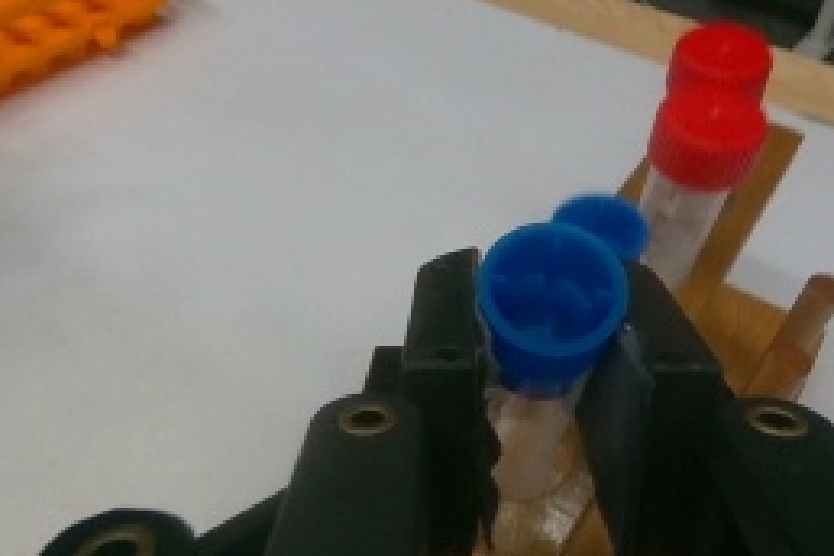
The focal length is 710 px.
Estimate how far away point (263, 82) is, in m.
0.375
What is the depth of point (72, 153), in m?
0.334
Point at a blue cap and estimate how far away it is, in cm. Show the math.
Pixel: (551, 282)
Opposite edges: (533, 227), (577, 380)
Apparent size = √((577 − 533)² + (380 − 227)²) = 159 px
True size ≈ 2.0 cm
Depth = focal length × true size ÷ apparent size = 710 × 2.0 ÷ 159 = 8.9 cm
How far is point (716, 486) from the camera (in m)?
0.072
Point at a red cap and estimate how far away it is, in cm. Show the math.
Pixel: (706, 137)
Opposite edges: (658, 122), (753, 154)
Apparent size = √((753 − 658)² + (154 − 122)²) = 100 px
True size ≈ 1.8 cm
Depth = focal length × true size ÷ apparent size = 710 × 1.8 ÷ 100 = 12.8 cm
